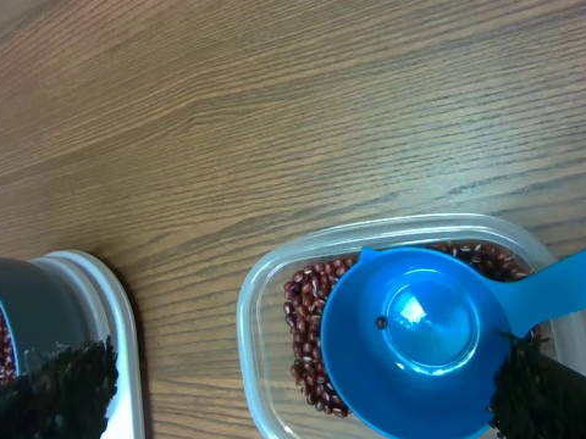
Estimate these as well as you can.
(1) find the forward offset of the bowl at pixel (x=263, y=343) from the fingertips along the gripper's pointing direction
I need it in mm. A rough figure will do. Say it as you would aloud.
Solution: ninety-six millimetres
(2) Suppose you drive the end effector forward by 200 millimetres. Would you still come up short of the small blue scoop at pixel (x=413, y=370)? True or false?
Solution: false
(3) Please tell me how far I should go up or down in the gripper's frame to center on the small blue scoop at pixel (x=413, y=370). I need it in mm. A rough figure will do. Say it as you would aloud.
Solution: eighty millimetres down
